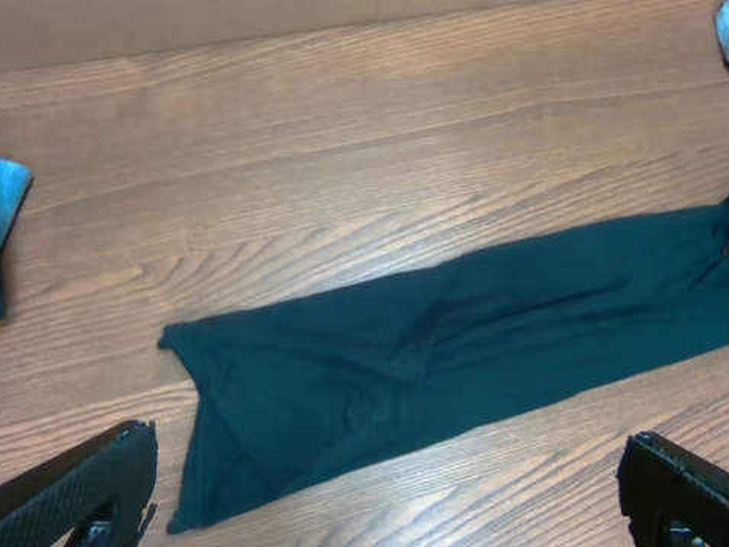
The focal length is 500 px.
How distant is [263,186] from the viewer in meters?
0.536

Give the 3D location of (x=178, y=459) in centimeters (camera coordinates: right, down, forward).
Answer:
(-16.6, 16.7, 44.9)

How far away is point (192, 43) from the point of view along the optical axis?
57.9 centimetres

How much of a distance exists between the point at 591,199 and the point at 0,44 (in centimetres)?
65.5

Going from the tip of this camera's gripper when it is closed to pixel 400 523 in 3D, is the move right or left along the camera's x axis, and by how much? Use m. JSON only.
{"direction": "right", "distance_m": 0.028}

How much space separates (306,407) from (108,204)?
29.0 centimetres

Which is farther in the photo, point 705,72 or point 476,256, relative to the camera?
point 705,72

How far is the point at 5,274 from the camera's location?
1.601ft

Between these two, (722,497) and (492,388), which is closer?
(722,497)

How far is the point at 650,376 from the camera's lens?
50.4 cm

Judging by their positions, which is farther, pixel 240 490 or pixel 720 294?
pixel 720 294

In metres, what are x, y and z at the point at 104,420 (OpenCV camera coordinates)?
(-0.234, 0.132, 0.455)

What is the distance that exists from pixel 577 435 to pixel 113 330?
464 millimetres

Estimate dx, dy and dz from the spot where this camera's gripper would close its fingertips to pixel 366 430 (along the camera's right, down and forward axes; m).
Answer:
(-0.002, 0.113, 0.367)

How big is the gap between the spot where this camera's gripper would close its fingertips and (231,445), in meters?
0.388

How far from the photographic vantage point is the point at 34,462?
0.441 m

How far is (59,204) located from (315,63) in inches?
12.45

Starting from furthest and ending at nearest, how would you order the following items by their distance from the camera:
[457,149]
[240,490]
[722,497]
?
[457,149], [240,490], [722,497]

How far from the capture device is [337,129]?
0.564 metres

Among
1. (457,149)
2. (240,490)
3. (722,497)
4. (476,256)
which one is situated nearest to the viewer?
(722,497)

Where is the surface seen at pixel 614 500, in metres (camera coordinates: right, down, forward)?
(0.244, 0.222, 0.464)

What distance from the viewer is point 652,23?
2.147 ft

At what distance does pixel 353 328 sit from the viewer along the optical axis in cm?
48.9

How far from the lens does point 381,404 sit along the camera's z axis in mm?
470

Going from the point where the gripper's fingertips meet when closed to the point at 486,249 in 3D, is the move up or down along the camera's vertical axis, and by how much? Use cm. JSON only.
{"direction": "up", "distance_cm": 5.9}

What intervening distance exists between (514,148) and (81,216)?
1.559 feet

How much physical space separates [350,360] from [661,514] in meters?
0.405
